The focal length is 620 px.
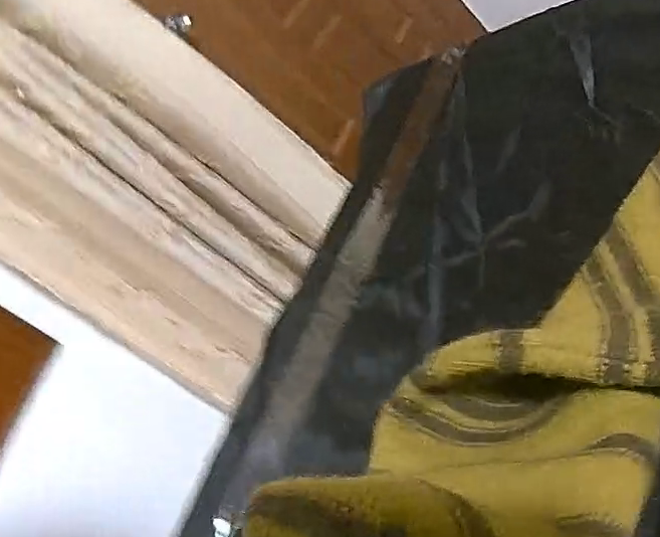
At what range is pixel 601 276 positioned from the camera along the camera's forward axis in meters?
0.262

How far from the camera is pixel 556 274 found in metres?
0.304

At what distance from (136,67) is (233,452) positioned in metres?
0.600

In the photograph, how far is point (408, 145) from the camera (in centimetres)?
51.0

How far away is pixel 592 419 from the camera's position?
0.218 metres

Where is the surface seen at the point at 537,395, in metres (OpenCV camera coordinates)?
(0.087, 0.051, 0.245)

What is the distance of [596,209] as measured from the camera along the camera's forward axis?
30.9 centimetres

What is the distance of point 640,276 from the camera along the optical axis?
0.801ft

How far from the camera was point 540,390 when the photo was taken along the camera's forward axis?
0.804 ft

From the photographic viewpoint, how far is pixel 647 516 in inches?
7.50

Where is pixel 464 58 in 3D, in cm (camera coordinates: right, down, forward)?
(12.2, -19.6, 54.0)

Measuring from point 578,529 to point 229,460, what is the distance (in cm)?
28.4

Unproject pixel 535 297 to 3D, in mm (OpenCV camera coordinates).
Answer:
(105, 13, 305)

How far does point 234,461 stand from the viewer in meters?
0.413
